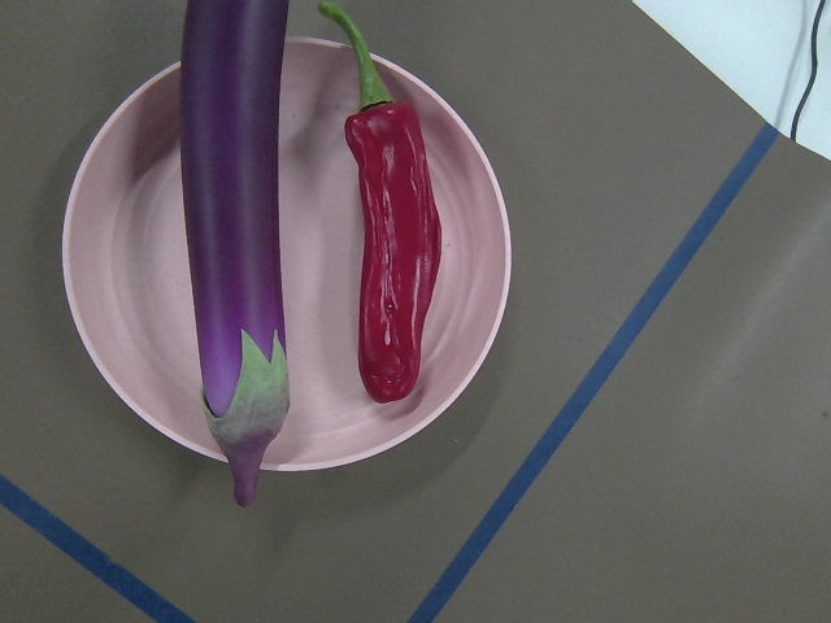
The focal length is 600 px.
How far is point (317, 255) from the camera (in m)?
0.29
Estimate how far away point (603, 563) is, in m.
0.31
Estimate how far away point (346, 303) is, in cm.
29.3
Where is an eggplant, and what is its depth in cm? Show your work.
Position in the image: (235, 38)
Opposite edges: (188, 253), (279, 253)
Apparent size = 279 - 188 = 91 px
Actual size ~ 3.6 cm
Distance from the camera = focal length * actual size / apparent size = 600 * 3.6 / 91 = 23.7 cm
